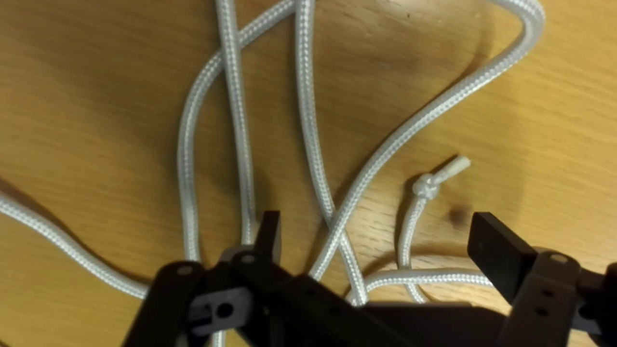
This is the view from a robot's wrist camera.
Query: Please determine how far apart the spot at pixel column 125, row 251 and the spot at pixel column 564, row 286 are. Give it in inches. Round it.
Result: Straight line: 7 in.
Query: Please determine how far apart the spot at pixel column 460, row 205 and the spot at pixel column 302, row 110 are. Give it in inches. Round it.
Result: Straight line: 3 in.
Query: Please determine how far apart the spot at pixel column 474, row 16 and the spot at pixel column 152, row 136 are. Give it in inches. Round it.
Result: Straight line: 6 in.
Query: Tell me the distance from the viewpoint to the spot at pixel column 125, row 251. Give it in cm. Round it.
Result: Around 17 cm.
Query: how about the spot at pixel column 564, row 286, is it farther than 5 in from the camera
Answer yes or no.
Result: No
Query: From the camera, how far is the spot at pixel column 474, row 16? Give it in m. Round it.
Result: The camera is 0.14 m from the spot at pixel column 474, row 16.
